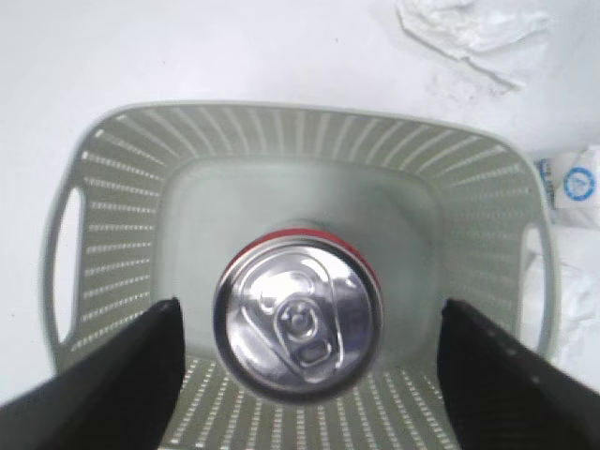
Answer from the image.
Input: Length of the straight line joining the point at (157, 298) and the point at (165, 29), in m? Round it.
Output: Straight line: 0.17m.
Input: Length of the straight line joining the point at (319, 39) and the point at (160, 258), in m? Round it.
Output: Straight line: 0.17m.
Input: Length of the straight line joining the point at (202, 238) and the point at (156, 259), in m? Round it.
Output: Straight line: 0.03m.
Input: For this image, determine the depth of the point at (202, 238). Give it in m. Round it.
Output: Around 0.29m.
